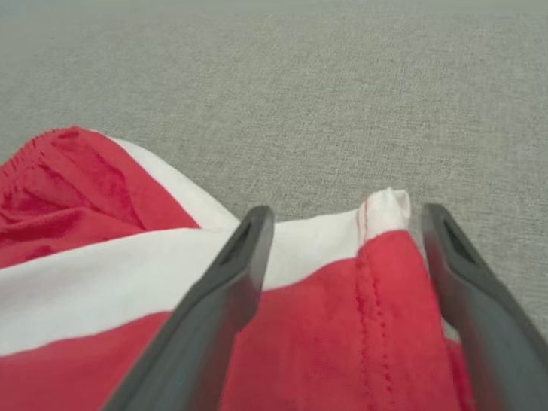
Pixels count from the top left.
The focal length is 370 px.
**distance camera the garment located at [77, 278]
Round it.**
Approximately 0.15 metres.

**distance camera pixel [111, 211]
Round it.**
Approximately 0.18 metres.

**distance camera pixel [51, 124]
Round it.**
Approximately 0.28 metres.

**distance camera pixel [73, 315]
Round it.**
Approximately 0.15 metres.

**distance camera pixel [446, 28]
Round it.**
Approximately 0.25 metres.

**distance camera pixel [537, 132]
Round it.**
Approximately 0.17 metres.

